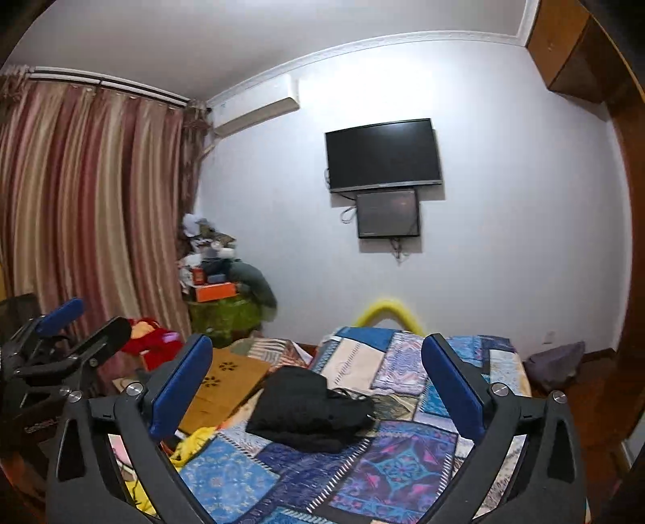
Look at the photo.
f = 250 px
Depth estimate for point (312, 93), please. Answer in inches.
61.9 inches
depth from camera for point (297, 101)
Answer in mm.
1596 millimetres
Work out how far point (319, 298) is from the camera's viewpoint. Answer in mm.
1792 millimetres
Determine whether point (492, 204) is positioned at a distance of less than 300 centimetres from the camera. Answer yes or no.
yes
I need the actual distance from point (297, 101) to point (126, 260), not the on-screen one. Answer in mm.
1733 millimetres
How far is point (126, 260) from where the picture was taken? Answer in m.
1.413 metres
